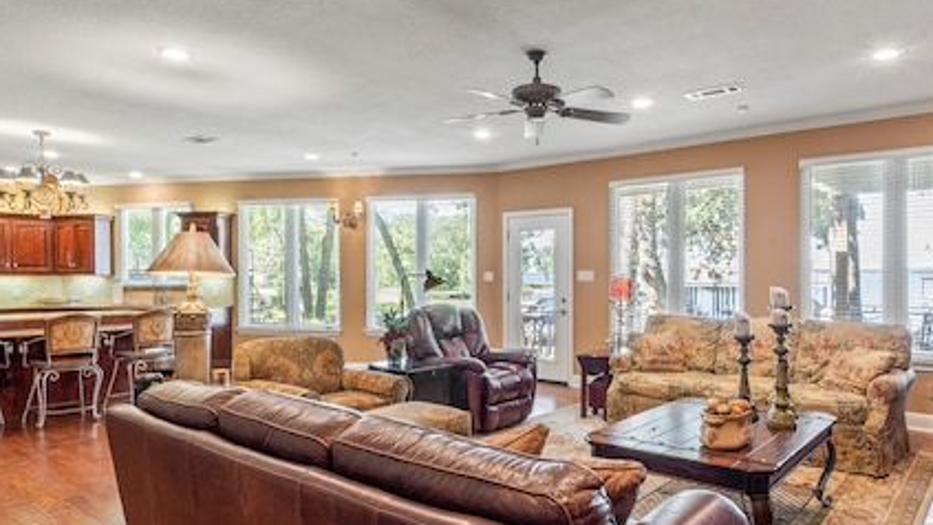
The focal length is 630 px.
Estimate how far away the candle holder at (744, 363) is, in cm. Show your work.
Opposite edges: (745, 334), (743, 399)
Physical size ~ 35.9 cm
Apparent size = sqrt((745 - 743)**2 + (399 - 334)**2) = 65 px
Distance from the camera = focal length * physical size / apparent size = 630 * 35.9 / 65 = 348.0 cm
